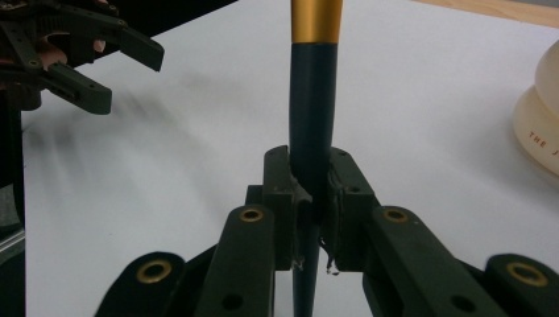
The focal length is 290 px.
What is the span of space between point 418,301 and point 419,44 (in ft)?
1.072

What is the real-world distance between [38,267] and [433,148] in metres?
0.295

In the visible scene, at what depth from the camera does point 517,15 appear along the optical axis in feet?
1.157

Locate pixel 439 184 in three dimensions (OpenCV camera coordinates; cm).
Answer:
(10.7, 1.7, 18.9)

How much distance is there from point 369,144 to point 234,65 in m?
0.205

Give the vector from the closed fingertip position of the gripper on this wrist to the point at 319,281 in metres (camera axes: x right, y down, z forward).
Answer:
(0.014, 0.061, 0.048)

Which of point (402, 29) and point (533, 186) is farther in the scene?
point (402, 29)

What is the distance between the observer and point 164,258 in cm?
6.0

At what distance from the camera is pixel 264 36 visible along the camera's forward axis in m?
0.389

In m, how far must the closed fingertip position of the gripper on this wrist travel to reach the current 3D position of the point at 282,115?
0.163

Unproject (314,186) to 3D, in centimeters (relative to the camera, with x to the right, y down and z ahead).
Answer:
(1.1, 0.8, 8.4)

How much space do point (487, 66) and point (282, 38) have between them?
0.230 meters

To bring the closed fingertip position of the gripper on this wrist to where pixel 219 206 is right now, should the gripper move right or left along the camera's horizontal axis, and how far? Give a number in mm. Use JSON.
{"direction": "left", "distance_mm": 52}

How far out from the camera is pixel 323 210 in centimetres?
8.6

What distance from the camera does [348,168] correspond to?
85 millimetres

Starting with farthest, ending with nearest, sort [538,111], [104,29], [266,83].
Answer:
[266,83] → [104,29] → [538,111]

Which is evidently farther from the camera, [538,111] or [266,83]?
[266,83]

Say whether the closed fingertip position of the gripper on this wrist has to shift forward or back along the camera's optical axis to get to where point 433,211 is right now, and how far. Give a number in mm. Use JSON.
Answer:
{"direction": "forward", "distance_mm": 64}

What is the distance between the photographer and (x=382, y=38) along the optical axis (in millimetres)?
331

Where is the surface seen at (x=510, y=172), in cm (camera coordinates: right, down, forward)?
(15.2, 0.9, 18.5)

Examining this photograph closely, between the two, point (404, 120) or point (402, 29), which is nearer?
point (404, 120)

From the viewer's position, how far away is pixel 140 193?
232mm

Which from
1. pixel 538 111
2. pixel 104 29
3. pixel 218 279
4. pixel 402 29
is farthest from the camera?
pixel 402 29

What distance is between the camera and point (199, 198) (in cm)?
21.7

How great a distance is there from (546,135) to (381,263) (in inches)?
6.86

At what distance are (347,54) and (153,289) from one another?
0.318 metres

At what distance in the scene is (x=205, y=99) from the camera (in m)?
0.309
